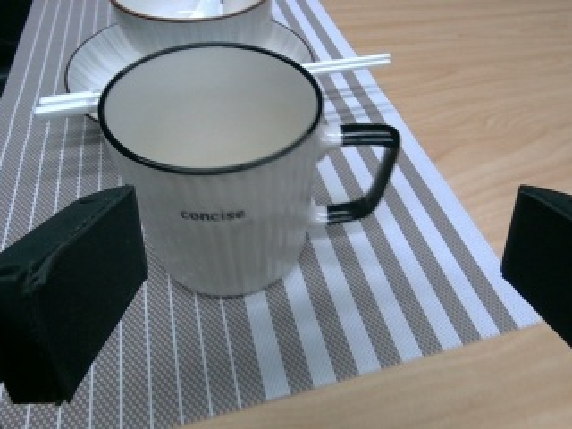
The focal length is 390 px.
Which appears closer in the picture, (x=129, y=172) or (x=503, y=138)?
(x=129, y=172)

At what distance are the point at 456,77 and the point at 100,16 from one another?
354mm

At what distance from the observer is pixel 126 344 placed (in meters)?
0.19

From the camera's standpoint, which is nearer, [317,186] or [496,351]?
[496,351]

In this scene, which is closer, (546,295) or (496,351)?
(546,295)

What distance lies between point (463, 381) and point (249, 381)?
4.04 inches

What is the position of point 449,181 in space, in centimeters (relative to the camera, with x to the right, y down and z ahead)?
(11.4, -2.3, 26.5)

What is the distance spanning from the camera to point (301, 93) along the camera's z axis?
0.17 metres

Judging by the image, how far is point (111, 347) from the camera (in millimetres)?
190

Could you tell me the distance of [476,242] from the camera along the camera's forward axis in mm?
233

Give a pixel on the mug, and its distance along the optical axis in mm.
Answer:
(218, 179), 144 mm

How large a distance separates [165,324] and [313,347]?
0.07 metres

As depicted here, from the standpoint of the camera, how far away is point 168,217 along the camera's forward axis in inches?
6.39

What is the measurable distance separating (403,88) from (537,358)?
0.23 m

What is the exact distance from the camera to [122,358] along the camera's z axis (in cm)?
18.7

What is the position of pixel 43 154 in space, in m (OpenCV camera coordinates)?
(-0.166, -0.041, 0.272)

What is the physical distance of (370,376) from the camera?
0.18 meters

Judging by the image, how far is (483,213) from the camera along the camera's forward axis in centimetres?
24.8
